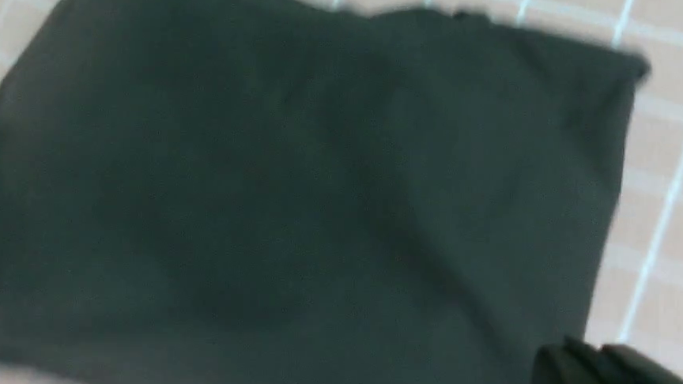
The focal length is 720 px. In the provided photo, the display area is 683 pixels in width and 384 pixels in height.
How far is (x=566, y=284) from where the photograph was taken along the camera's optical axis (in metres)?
0.308

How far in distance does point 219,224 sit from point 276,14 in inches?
4.10

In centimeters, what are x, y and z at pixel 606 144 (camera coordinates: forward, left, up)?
(31.7, -11.5, 2.0)

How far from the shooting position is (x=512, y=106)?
317mm

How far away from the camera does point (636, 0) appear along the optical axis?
0.354 metres

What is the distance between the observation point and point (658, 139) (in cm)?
34.1

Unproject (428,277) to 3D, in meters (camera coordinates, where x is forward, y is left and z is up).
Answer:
(0.308, -0.037, -0.037)

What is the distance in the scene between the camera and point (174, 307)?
32.6 cm

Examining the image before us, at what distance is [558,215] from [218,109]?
16.7cm

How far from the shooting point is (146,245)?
34.8 cm

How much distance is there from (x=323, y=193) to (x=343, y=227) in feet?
0.062

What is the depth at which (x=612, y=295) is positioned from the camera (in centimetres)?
33.1

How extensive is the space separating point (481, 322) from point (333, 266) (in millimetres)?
68

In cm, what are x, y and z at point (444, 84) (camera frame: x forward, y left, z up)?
(31.6, -4.5, 4.7)

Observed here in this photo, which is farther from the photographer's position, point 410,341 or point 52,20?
point 52,20

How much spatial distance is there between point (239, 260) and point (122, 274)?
0.202ft

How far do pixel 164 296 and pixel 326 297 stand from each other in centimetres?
7.8

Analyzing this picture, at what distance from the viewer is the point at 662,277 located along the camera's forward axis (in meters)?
0.328

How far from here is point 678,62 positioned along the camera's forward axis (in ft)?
1.136
